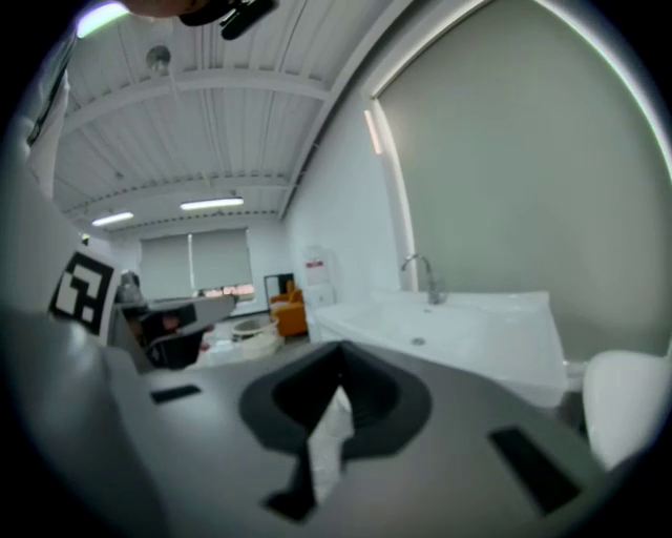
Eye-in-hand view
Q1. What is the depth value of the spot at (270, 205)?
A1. The spot at (270, 205) sits about 387 centimetres away.

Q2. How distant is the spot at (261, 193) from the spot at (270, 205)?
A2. Somewhere around 68 centimetres.

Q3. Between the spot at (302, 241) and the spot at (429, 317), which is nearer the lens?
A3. Looks like the spot at (429, 317).

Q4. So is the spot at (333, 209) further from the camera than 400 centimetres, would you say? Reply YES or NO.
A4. NO.

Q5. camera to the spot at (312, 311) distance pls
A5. About 169 centimetres.

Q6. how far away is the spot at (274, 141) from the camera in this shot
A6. That's 180 centimetres.

